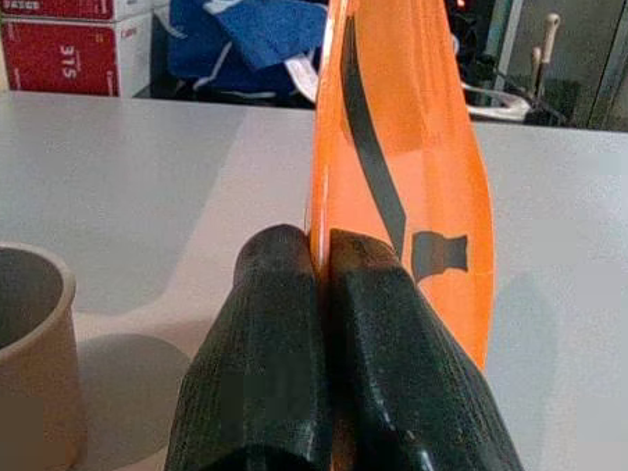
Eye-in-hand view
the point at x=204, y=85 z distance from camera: 80.7 centimetres.
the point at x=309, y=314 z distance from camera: 7.0 centimetres.
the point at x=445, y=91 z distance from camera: 21.2 centimetres.
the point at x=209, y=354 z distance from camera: 6.8 centimetres.
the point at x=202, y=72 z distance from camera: 80.3 centimetres.
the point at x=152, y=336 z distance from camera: 31.3 centimetres.
